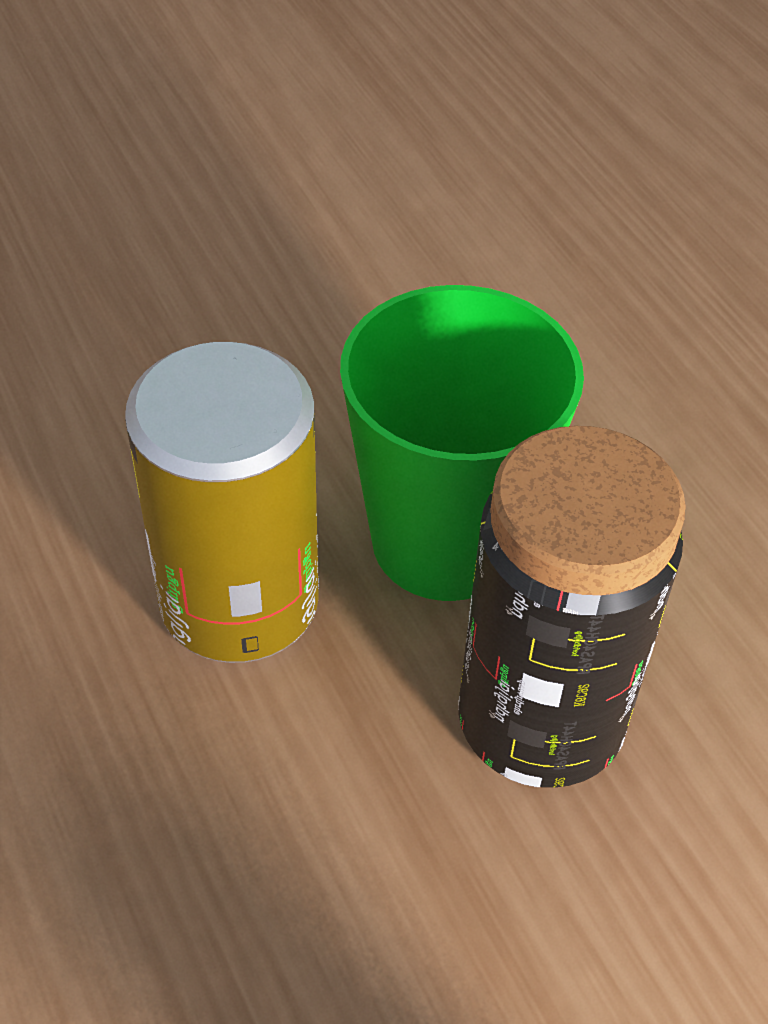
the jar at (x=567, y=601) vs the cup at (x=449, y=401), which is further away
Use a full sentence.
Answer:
For the jar at (x=567, y=601) versus the cup at (x=449, y=401), the deeper object is the cup.
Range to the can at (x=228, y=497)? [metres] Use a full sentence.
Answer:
The z-distance from the camera to the can at (x=228, y=497) is 0.480 m.
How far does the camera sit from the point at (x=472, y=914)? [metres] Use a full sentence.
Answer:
Seen from the camera, the point at (x=472, y=914) lies at a depth of 0.503 m.
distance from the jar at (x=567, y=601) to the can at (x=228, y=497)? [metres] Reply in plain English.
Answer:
Straight-line distance, the jar at (x=567, y=601) to the can at (x=228, y=497): 0.122 m.
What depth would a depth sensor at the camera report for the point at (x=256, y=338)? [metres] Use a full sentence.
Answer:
The distance between the lens and the point at (x=256, y=338) is 0.682 m.
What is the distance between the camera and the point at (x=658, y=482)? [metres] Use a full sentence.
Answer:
The point at (x=658, y=482) appears at a camera distance of 0.447 m.
